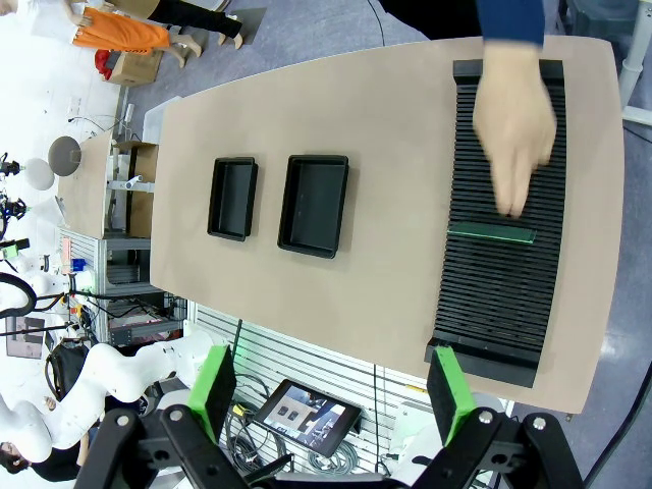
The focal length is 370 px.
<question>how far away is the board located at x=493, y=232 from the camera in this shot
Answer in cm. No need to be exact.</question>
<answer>49 centimetres</answer>
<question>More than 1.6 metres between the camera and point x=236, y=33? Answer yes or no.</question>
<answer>Yes</answer>
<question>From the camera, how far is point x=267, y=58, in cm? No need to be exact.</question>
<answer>195 centimetres</answer>
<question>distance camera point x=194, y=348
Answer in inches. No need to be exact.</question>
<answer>42 inches</answer>
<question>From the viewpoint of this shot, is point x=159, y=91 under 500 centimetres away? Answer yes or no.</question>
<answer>Yes</answer>
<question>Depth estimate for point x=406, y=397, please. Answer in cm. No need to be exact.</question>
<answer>75 centimetres</answer>
